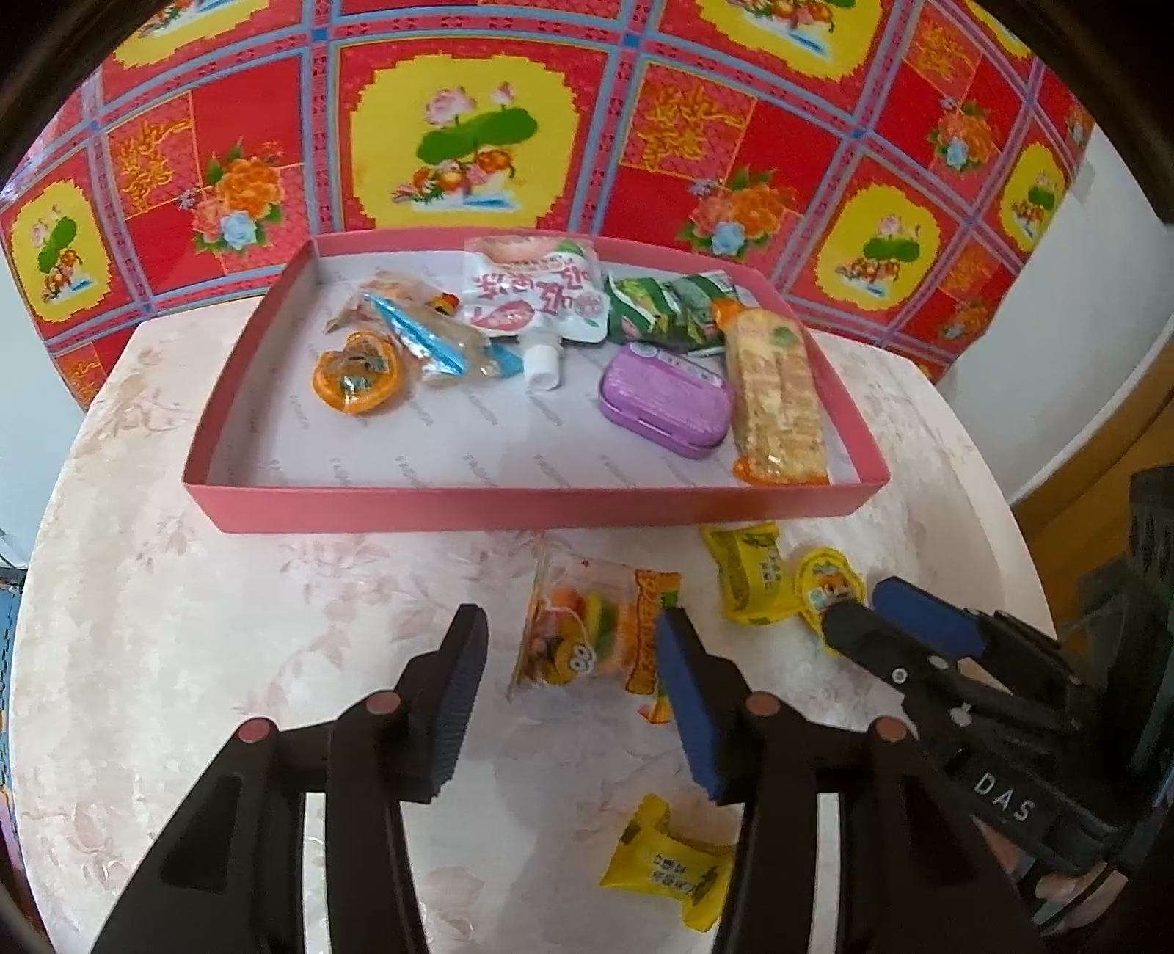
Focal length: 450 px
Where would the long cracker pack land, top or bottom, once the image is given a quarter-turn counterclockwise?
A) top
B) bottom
A
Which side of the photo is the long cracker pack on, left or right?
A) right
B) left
A
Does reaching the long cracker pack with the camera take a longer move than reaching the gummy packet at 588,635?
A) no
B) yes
B
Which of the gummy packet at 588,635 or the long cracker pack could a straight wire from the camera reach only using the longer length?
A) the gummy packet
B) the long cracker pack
B
